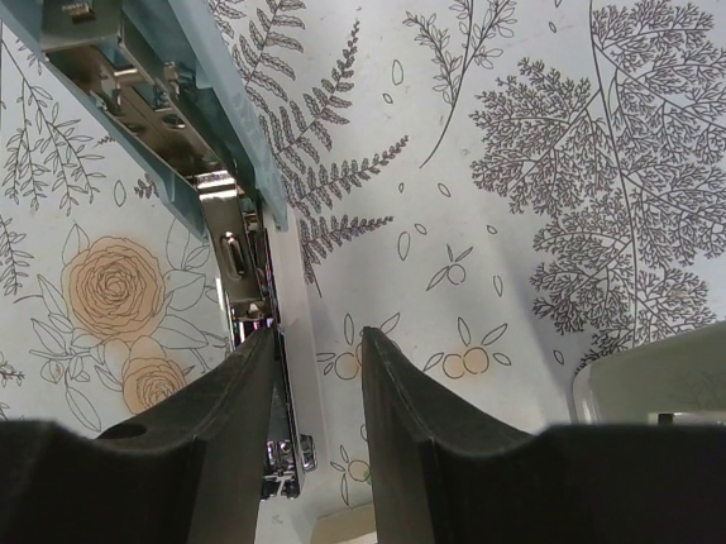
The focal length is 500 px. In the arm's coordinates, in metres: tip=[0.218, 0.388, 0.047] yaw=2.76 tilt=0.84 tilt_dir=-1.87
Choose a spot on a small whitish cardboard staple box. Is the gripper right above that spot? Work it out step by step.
Small whitish cardboard staple box: pixel (344, 535)
Going straight down, the gripper lands at: (325, 325)
Gap right in the image ~ 0.008 m
Gap up in the image ~ -0.070 m
Image right, in the arm's axes = (cos(yaw), sin(yaw)) = (cos(2.76), sin(2.76)) = (-0.928, 0.372)
Image up, in the arm's axes = (-sin(yaw), cos(yaw)) = (-0.372, -0.928)
Move = gap right * image right + gap up * image up = 0.008 * (-0.928, 0.372) + (-0.070) * (-0.372, -0.928) = (0.019, 0.068) m
New position = tip + move = (0.218, 0.388) + (0.019, 0.068) = (0.237, 0.456) m
Distance to move = sqrt(0.019**2 + 0.068**2) = 0.071 m
Lined up (within 0.02 m)? 0.071 >= 0.02, so no
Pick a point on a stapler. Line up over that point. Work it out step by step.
Stapler: pixel (125, 34)
Going straight down, the gripper lands at: (325, 325)
Gap right in the image ~ -0.022 m
Gap up in the image ~ 0.058 m
Image right, in the arm's axes = (cos(yaw), sin(yaw)) = (cos(2.76), sin(2.76)) = (-0.928, 0.372)
Image up, in the arm's axes = (-sin(yaw), cos(yaw)) = (-0.372, -0.928)
Move = gap right * image right + gap up * image up = -0.022 * (-0.928, 0.372) + 0.058 * (-0.372, -0.928) = (-0.001, -0.062) m
New position = tip + move = (0.218, 0.388) + (-0.001, -0.062) = (0.217, 0.326) m
Distance to move = sqrt((-0.001)**2 + (-0.062)**2) = 0.062 m
Lined up to begin with (within 0.02 m)? 0.062 >= 0.02, so no
